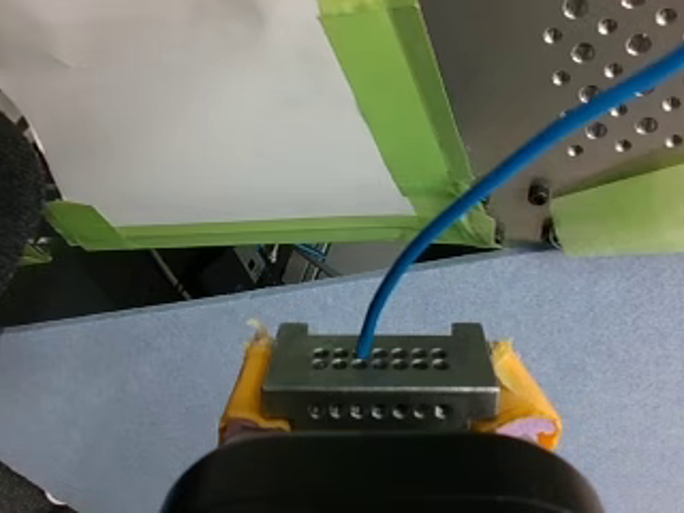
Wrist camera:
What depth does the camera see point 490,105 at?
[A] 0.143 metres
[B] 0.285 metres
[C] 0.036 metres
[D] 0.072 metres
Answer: B
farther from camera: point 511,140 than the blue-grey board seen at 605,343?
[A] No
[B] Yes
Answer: A
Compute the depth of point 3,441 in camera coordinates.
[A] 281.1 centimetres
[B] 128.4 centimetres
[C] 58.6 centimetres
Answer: C
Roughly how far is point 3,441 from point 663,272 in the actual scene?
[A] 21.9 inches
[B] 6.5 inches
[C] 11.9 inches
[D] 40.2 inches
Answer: A
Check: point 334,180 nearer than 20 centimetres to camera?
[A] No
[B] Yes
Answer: A
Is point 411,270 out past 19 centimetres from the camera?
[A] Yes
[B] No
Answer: A
